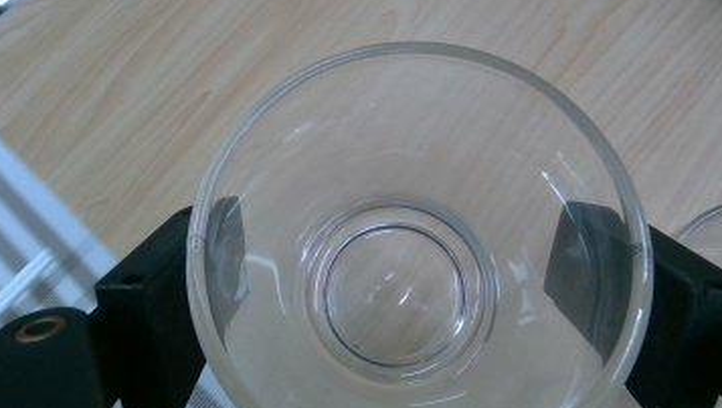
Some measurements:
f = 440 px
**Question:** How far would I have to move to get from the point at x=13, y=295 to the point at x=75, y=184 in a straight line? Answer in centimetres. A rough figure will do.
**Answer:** 8 centimetres.

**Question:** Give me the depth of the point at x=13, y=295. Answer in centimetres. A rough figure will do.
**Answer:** 22 centimetres.

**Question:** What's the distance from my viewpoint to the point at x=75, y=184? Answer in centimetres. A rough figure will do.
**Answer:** 28 centimetres.

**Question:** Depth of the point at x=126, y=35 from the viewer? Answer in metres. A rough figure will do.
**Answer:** 0.31 metres.

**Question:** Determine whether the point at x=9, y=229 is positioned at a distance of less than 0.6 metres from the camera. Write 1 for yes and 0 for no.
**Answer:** 1

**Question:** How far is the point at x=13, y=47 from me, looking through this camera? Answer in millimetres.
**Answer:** 320 millimetres.

